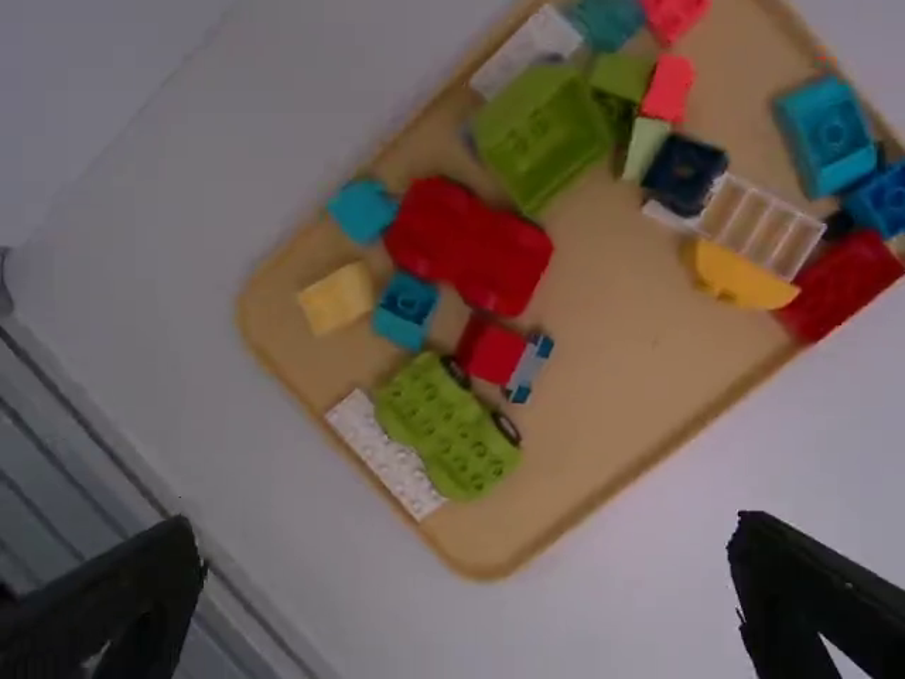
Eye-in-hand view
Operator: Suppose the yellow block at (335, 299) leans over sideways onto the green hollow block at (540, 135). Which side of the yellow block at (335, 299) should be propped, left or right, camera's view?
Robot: right
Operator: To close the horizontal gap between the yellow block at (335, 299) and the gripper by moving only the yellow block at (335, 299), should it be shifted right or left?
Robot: right
